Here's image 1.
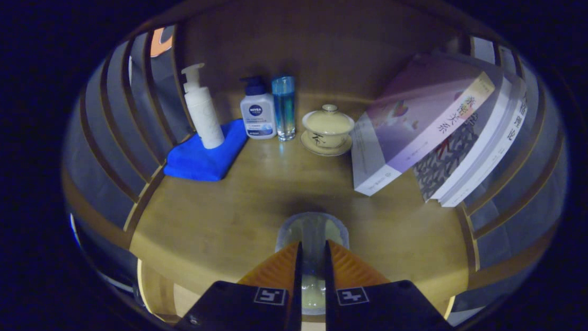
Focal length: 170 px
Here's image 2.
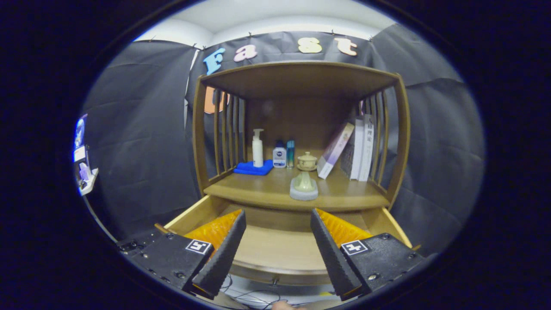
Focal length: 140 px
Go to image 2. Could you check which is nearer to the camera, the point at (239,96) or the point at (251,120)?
The point at (239,96).
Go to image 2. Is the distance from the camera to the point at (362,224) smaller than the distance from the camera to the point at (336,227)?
No.
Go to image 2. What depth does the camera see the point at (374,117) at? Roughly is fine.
38 cm.
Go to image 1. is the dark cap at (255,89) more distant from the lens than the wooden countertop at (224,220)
Yes.
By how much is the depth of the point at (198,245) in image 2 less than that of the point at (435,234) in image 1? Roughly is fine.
9 cm.
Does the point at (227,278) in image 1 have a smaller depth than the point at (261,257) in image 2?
Yes.
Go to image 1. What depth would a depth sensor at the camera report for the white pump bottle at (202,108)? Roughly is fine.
23 cm.
